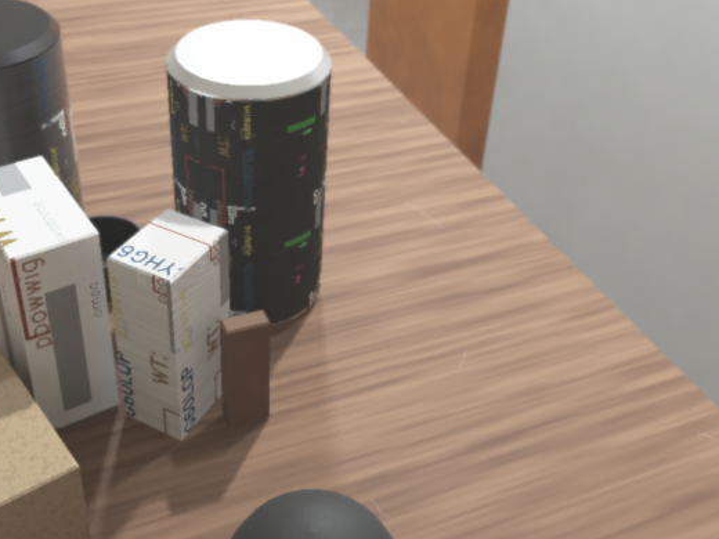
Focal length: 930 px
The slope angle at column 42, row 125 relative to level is 90 deg.
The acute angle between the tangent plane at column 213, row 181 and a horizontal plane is 90 deg.
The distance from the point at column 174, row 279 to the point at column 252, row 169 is 6 centimeters.
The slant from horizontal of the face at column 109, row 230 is 88 deg.
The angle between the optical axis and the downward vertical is 52 deg.
